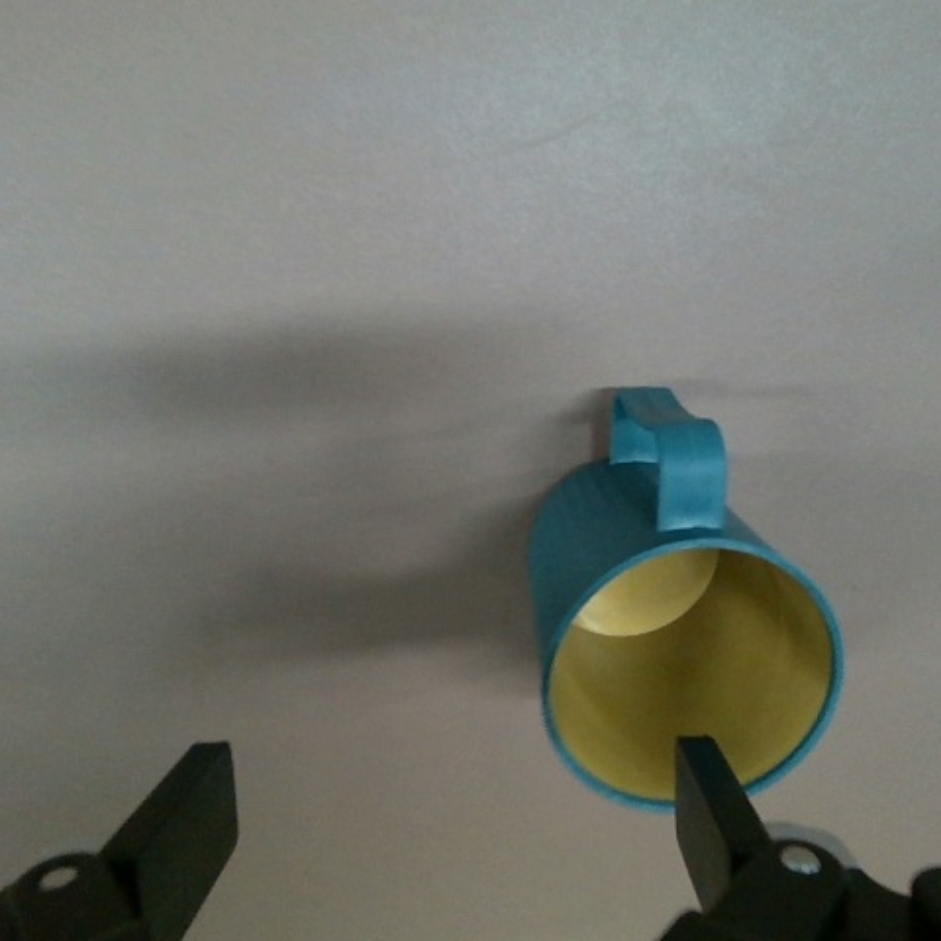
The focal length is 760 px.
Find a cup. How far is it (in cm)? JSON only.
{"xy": [675, 626], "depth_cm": 28.8}
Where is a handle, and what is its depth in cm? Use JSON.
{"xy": [657, 432], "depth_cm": 19.4}
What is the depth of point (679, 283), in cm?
26.1
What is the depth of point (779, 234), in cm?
25.7
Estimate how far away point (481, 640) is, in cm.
29.9
